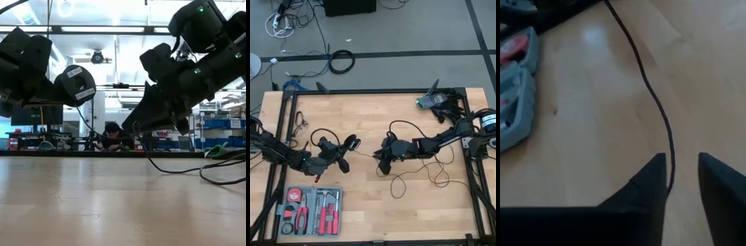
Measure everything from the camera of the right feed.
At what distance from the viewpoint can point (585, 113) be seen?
25.8 centimetres

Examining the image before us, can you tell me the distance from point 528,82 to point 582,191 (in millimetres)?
183

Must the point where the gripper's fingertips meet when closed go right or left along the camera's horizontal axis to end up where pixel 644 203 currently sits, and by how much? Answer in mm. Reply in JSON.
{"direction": "left", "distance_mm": 23}

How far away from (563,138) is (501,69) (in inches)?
7.76

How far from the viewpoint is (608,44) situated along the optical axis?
323 mm

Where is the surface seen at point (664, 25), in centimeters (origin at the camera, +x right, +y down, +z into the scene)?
(5.5, -13.0, 29.0)

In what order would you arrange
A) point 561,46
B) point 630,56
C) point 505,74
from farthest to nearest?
point 561,46
point 505,74
point 630,56

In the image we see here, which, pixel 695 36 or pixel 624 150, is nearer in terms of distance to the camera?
pixel 624 150

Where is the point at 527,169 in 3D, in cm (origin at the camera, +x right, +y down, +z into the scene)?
(-9.7, 4.8, 24.9)

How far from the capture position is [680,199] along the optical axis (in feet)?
0.508

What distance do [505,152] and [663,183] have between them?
249 mm

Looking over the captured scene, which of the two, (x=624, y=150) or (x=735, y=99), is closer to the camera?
(x=735, y=99)

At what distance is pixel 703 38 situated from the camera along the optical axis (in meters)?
0.242

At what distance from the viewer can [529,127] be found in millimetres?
272

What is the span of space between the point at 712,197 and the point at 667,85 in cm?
16.1

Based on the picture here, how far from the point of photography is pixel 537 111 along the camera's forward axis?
11.92 inches

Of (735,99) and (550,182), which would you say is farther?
(550,182)

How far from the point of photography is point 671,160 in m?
0.176

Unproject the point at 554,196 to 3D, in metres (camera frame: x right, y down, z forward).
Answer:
(-0.060, 0.066, 0.211)

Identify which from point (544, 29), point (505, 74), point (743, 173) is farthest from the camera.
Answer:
point (544, 29)

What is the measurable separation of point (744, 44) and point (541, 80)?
0.275m

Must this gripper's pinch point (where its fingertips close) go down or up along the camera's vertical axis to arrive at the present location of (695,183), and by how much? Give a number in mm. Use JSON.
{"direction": "down", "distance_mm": 26}

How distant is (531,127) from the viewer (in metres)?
0.288

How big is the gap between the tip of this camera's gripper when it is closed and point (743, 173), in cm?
6.9

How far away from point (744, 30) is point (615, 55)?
6.36 inches

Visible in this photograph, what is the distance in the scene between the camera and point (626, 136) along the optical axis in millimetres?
212

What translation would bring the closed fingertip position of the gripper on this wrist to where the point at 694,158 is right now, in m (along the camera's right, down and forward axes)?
(0.027, 0.009, 0.062)
